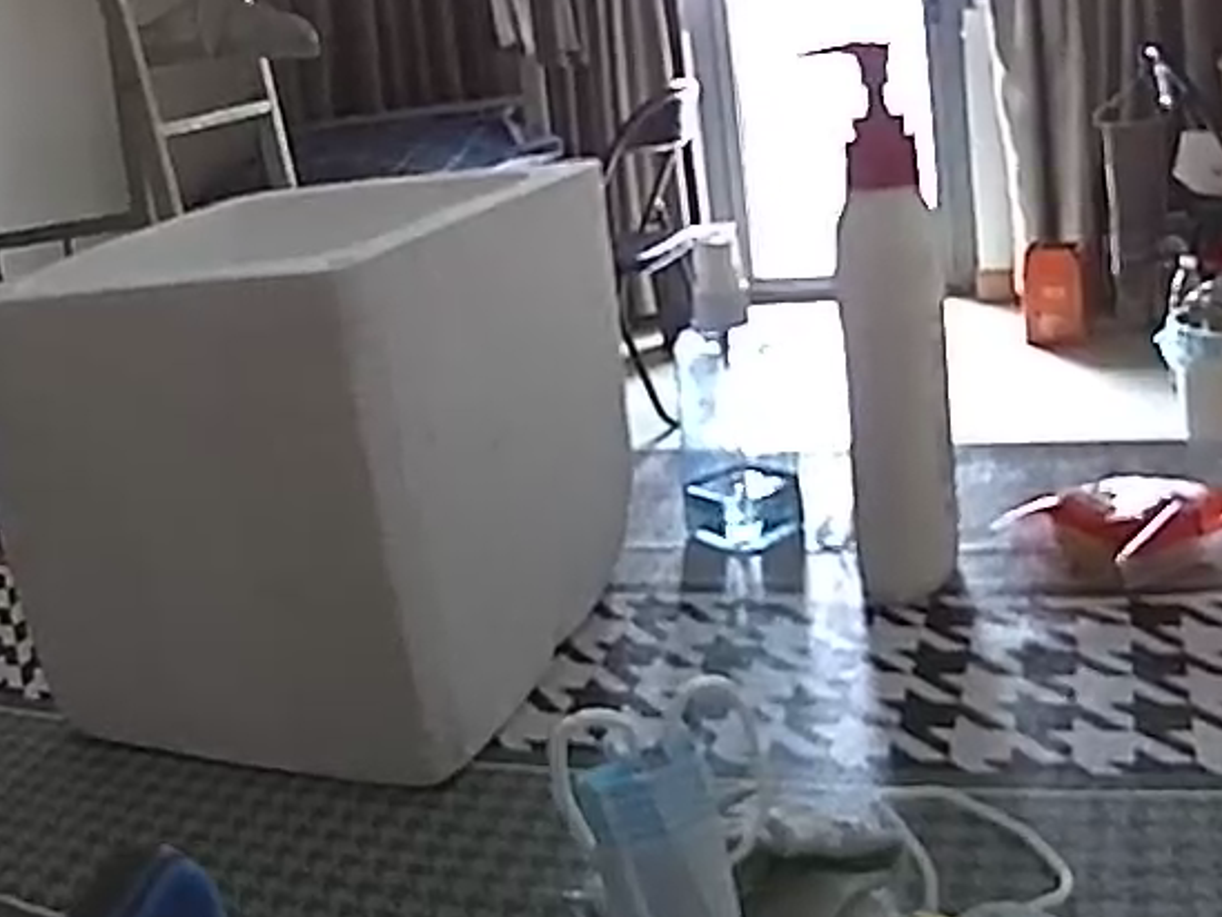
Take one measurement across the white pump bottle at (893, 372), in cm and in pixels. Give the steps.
True size ≈ 20.2 cm
Edge pixels: (871, 46), (910, 603)
Size in the image = √((910 − 871)² + (603 − 46)²) = 558 px
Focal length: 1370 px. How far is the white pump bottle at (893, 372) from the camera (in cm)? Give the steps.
Distance from the camera = focal length × true size / size in the image = 1370 × 20.2 / 558 = 49.6 cm
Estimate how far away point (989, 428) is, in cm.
298.3
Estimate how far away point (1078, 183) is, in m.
3.768
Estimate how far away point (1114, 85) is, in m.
3.701
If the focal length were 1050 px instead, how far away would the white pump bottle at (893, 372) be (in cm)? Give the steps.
Distance from the camera = focal length × true size / size in the image = 1050 × 20.2 / 558 = 38.0 cm
